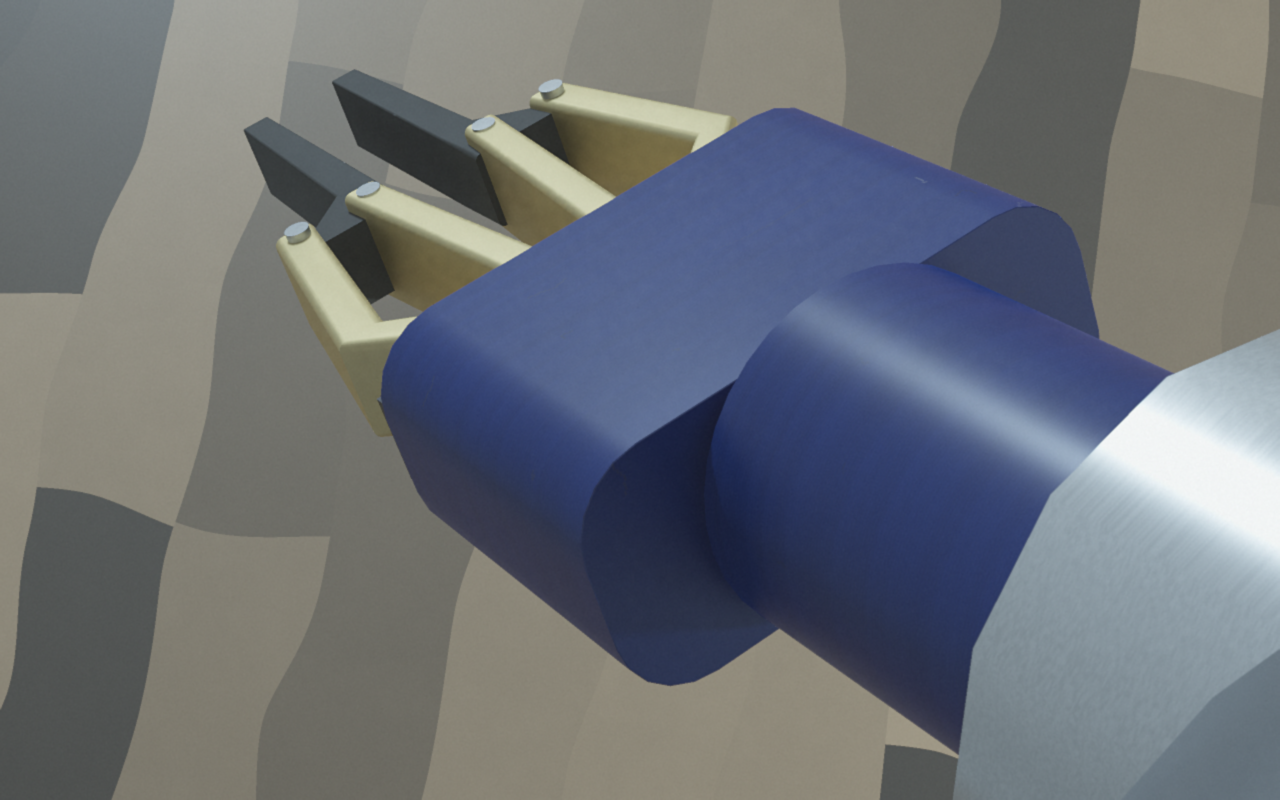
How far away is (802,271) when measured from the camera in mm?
344

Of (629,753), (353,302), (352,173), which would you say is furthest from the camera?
(629,753)

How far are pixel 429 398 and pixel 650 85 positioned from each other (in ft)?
1.808

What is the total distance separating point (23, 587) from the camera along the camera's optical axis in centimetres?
83.7

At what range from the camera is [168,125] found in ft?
2.910

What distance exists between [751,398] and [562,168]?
10.8 cm

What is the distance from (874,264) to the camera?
340 mm

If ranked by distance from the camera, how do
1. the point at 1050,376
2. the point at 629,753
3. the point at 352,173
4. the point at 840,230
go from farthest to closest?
the point at 629,753 → the point at 352,173 → the point at 840,230 → the point at 1050,376

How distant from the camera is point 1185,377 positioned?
0.855 ft

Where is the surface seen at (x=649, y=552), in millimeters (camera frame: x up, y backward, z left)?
(-21, -328, -1)

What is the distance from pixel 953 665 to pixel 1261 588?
5.6 cm

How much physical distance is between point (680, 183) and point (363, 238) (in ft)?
0.252

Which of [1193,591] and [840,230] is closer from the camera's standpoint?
[1193,591]

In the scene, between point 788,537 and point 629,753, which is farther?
point 629,753

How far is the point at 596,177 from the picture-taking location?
444 millimetres

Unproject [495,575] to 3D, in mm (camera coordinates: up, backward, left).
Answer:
(-61, -839, 50)

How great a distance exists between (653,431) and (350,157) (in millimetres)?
580

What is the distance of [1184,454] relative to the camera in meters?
0.252

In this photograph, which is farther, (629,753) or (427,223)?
(629,753)

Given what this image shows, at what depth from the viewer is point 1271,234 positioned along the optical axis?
0.879m

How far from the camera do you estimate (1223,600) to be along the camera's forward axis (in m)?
0.237

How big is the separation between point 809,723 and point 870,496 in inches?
21.22

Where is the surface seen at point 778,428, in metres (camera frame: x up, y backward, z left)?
(-0.004, -0.313, -0.018)
